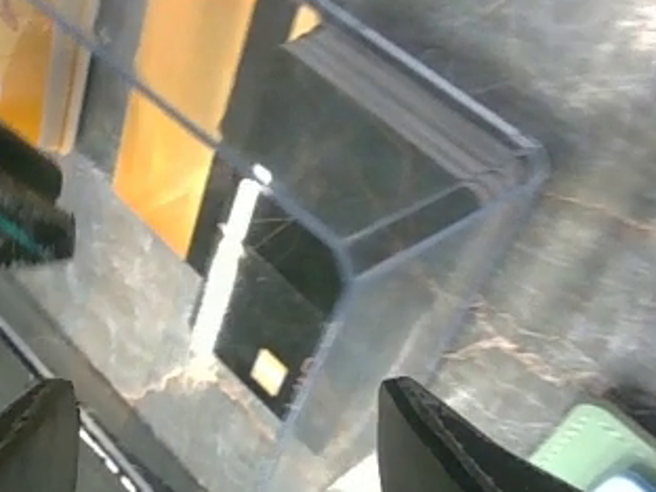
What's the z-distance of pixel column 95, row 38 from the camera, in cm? 26.1 cm
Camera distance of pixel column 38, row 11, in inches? 10.8 in
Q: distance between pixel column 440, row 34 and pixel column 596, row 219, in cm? 4.8 cm
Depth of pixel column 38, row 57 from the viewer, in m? 0.282 m
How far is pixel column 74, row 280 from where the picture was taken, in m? 0.315 m
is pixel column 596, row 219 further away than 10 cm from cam yes
